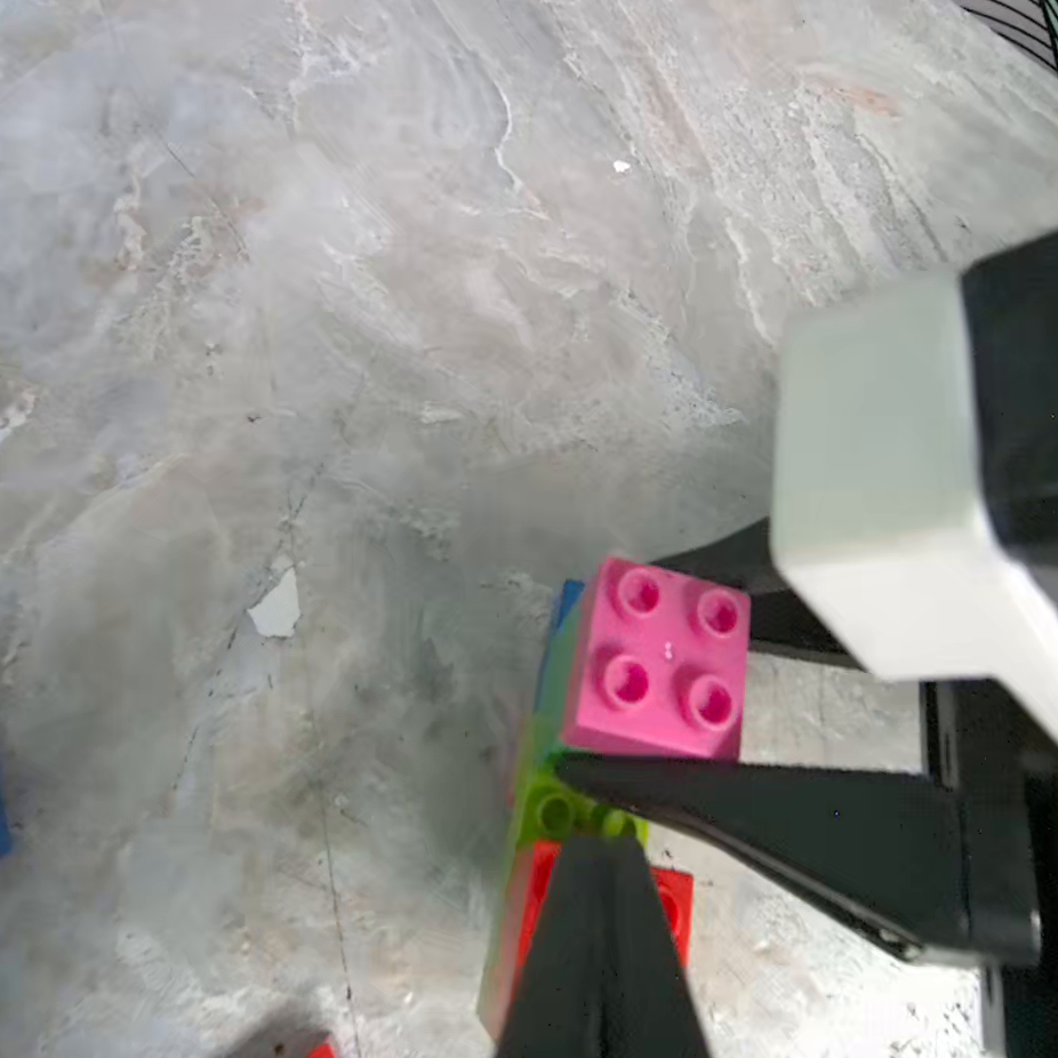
Teleop here, how wide is the pink brick so I can set the jaws (centimetres)? Tell me briefly.
My estimate is 3.5 centimetres.
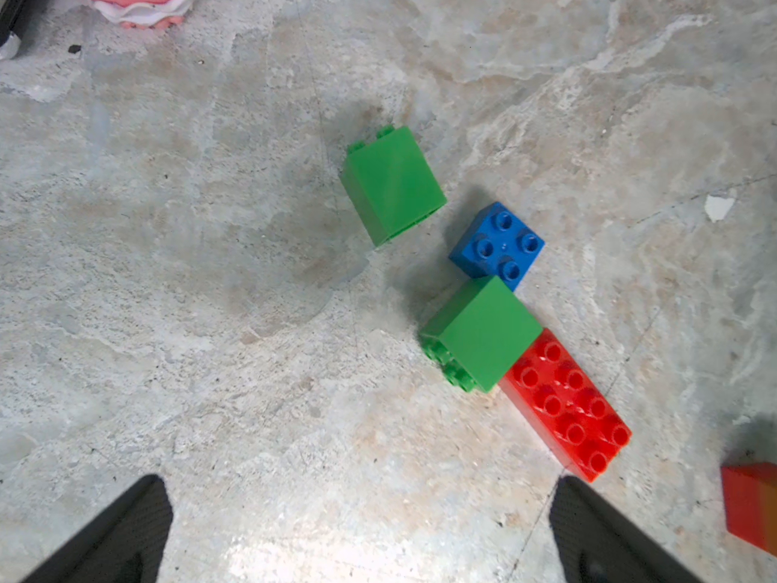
Teleop here, how wide is the studs-up blue brick near (497, 249) so I can set the jaws (centimetres)? Tell me briefly.
My estimate is 3.5 centimetres.
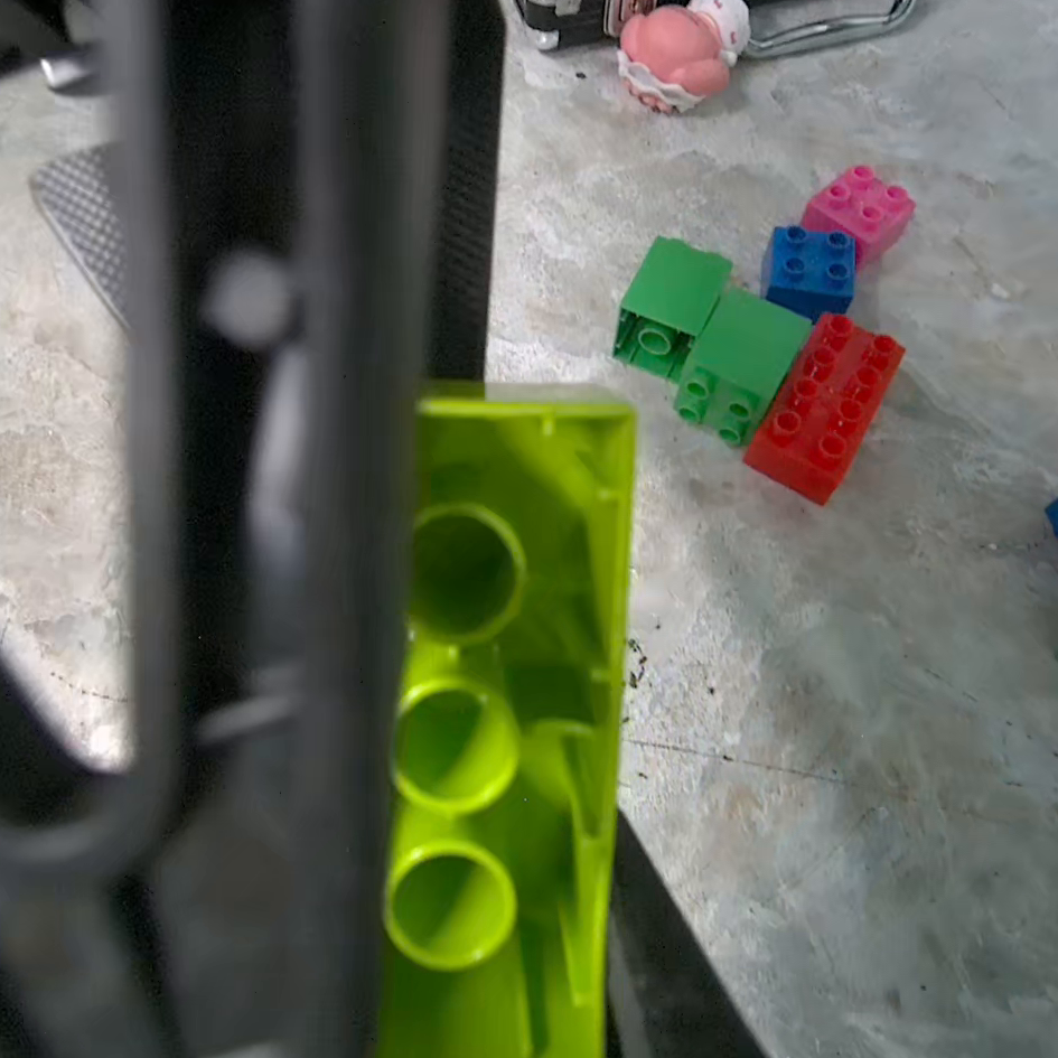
Teleop here, how wide is the pink toy near (677, 55) so I can set the jaws (centimetres)? Tell me briefly.
My estimate is 4.7 centimetres.
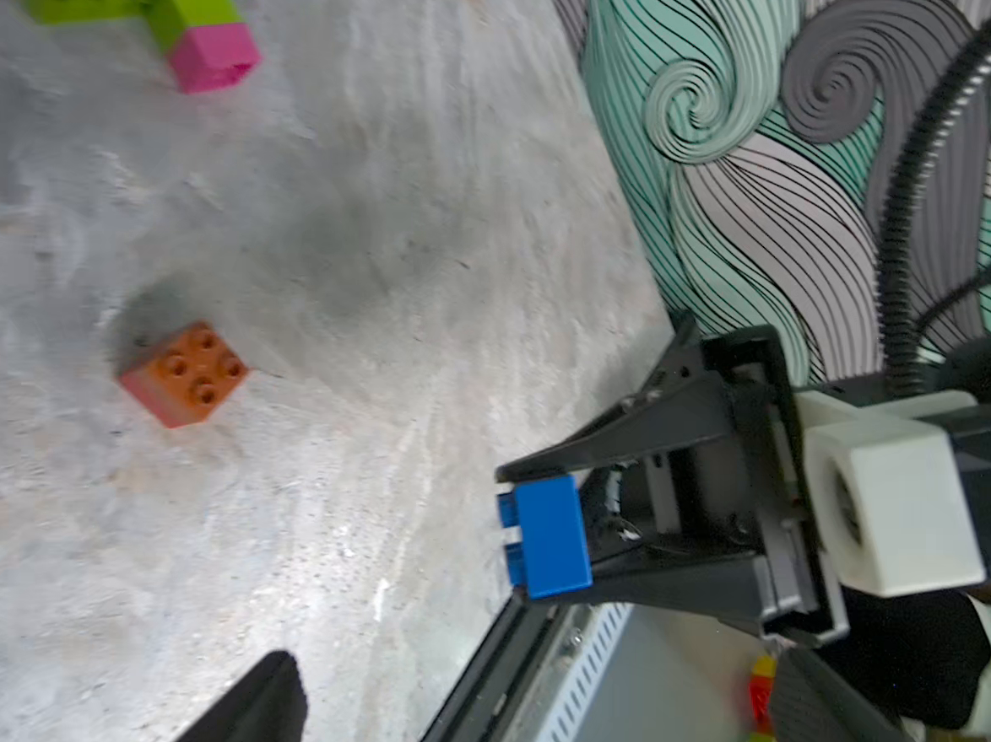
Teleop here, how wide is the blue lego brick near (544, 498) so I can set the jaws (centimetres)? Tell me briefly.
My estimate is 2.0 centimetres.
